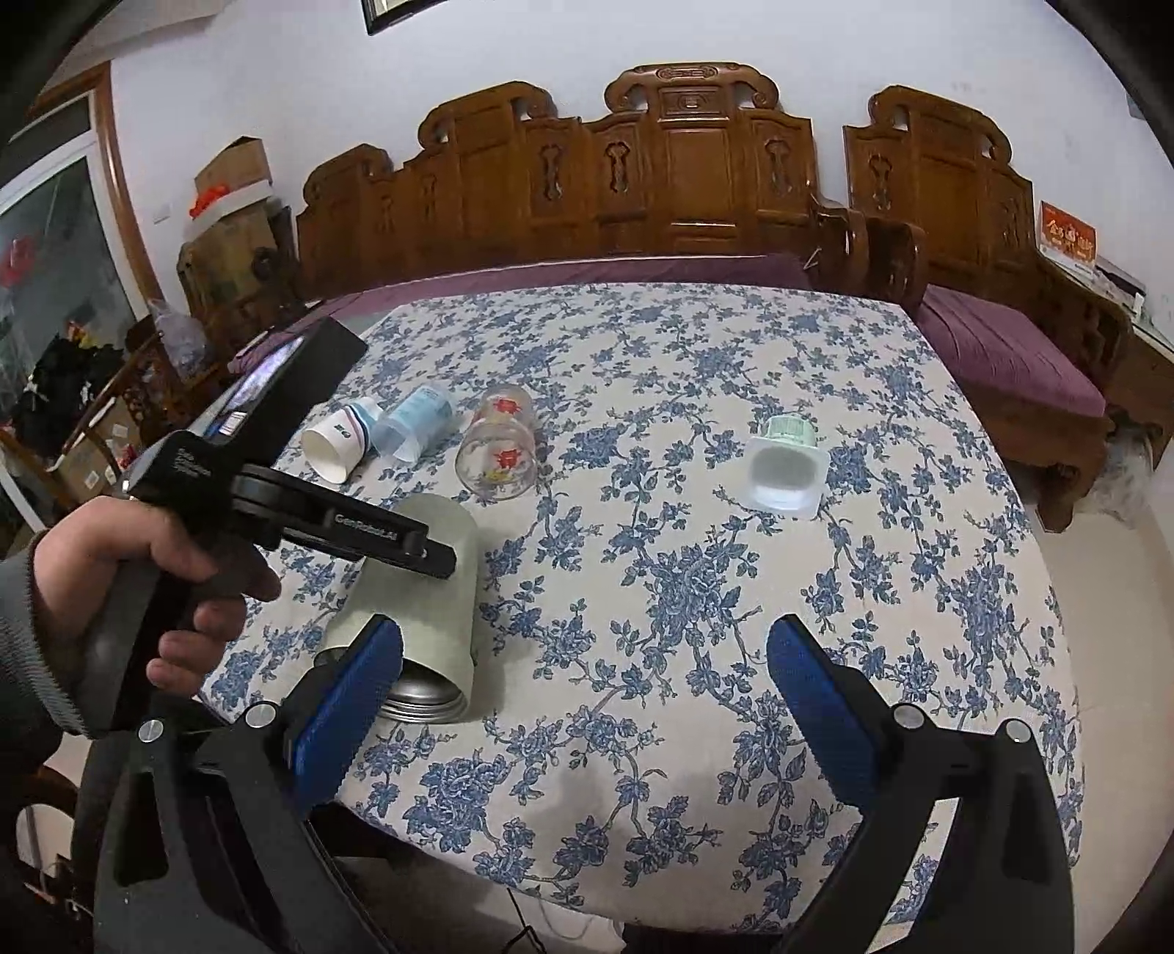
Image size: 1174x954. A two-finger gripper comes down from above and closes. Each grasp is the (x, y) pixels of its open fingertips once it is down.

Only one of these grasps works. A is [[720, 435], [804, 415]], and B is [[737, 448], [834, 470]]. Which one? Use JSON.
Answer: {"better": "B", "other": "misses"}

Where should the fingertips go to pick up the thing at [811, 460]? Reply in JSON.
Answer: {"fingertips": [[740, 450], [832, 467]]}

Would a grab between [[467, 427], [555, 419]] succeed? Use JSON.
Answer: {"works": true}

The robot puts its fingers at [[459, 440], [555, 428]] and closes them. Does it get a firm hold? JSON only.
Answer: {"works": true}

